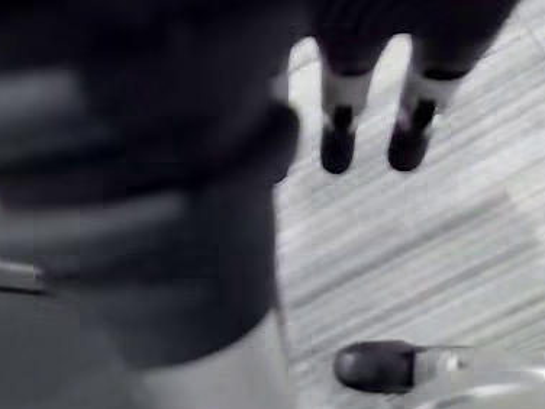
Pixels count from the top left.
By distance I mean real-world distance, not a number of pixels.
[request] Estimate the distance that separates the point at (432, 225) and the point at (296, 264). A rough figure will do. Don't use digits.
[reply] Twenty-one centimetres.
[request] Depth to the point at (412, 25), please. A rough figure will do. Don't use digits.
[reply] Eleven centimetres.
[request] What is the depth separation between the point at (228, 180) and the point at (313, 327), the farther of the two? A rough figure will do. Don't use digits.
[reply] Fifty-eight centimetres.
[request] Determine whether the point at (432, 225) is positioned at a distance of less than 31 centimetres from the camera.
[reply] No.
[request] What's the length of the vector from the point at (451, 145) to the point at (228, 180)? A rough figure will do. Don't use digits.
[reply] Sixty-five centimetres.
